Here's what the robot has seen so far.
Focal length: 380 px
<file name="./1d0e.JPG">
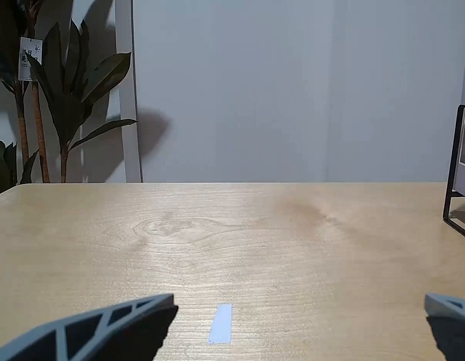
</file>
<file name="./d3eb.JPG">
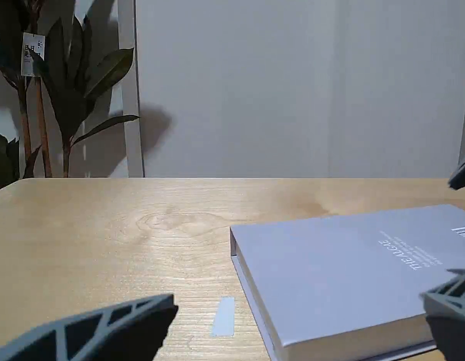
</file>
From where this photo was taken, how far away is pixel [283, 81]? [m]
1.5 metres
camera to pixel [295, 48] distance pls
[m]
1.5 metres
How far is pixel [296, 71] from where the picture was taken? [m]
1.5 metres
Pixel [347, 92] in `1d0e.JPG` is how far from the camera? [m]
1.3 metres
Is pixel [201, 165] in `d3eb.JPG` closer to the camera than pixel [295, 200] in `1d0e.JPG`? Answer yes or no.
no
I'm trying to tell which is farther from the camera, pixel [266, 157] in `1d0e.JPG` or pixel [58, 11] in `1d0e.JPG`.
pixel [266, 157] in `1d0e.JPG`
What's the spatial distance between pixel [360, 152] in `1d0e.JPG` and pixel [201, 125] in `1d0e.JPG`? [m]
0.7 metres
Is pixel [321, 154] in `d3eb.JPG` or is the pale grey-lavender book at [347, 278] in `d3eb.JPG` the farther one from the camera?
pixel [321, 154] in `d3eb.JPG`
